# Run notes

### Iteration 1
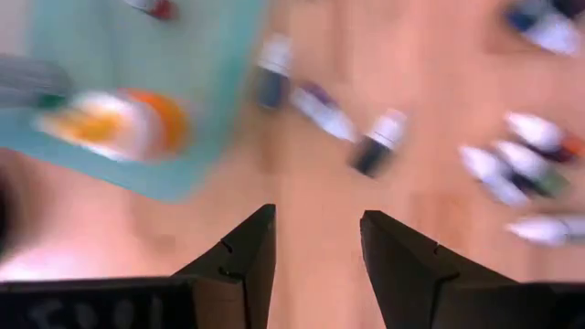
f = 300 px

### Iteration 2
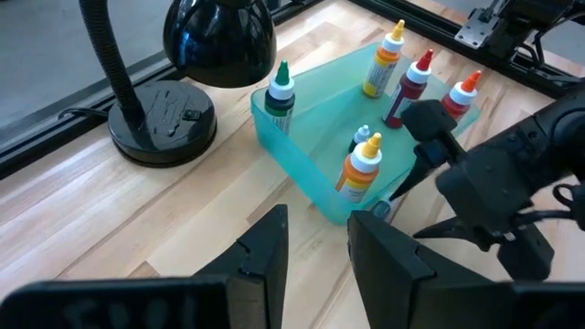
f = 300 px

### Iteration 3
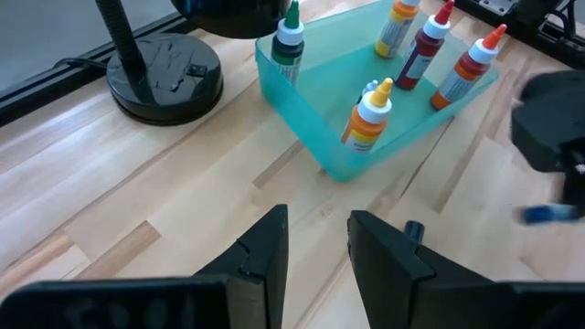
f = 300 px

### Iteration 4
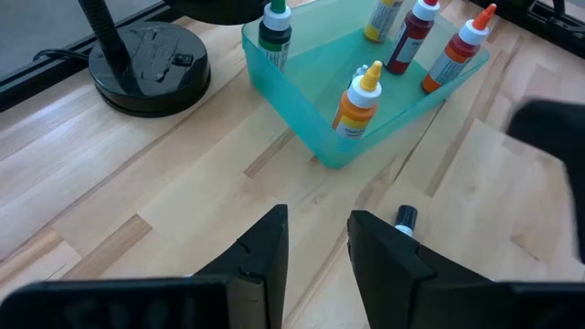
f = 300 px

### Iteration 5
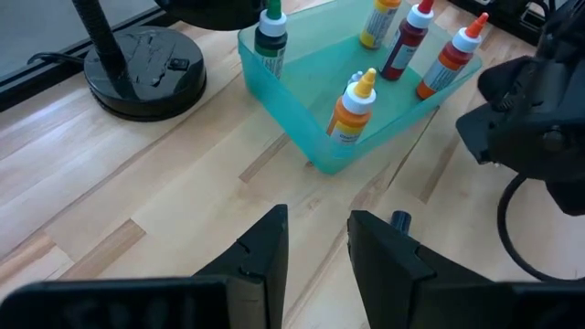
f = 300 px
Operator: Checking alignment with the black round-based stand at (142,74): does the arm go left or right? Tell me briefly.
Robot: Going by the photo, left.
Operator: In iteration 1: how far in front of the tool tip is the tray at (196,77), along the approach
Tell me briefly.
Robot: Roughly 0.125m.
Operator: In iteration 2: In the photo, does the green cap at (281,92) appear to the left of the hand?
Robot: yes
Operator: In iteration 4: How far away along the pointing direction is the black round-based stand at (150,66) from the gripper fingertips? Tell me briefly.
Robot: Approx. 0.241m.
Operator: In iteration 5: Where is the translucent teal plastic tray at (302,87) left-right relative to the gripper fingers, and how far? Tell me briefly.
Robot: Something like 0.002m left.
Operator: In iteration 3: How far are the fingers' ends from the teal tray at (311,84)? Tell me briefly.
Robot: The teal tray at (311,84) is 0.314m away.
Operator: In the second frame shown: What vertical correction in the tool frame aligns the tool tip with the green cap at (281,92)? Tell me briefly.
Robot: Target offset 0.023m up.
